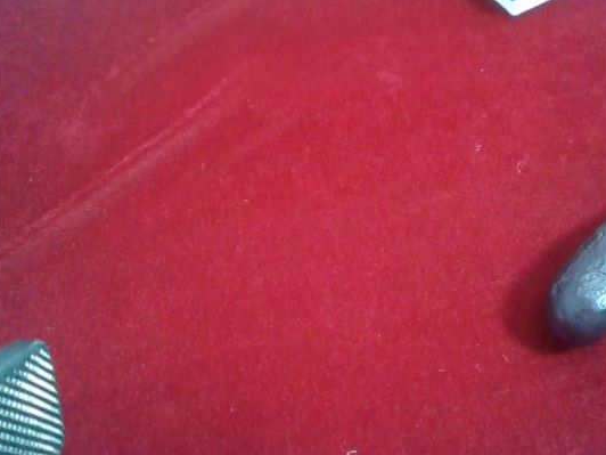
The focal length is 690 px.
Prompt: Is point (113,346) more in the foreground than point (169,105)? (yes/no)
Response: yes

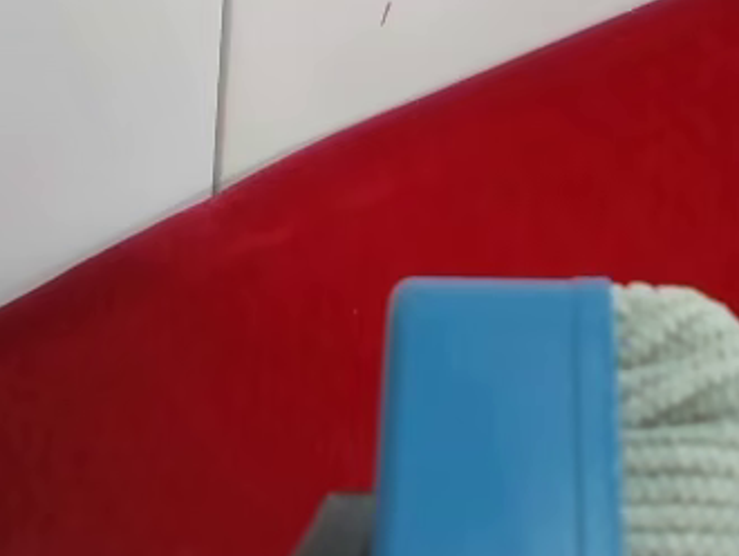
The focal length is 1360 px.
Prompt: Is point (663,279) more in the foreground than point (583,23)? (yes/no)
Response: yes

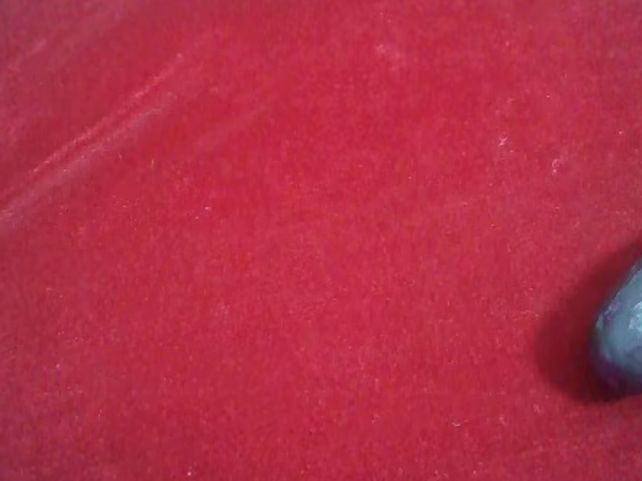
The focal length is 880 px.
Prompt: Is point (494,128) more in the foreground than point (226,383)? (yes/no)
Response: no

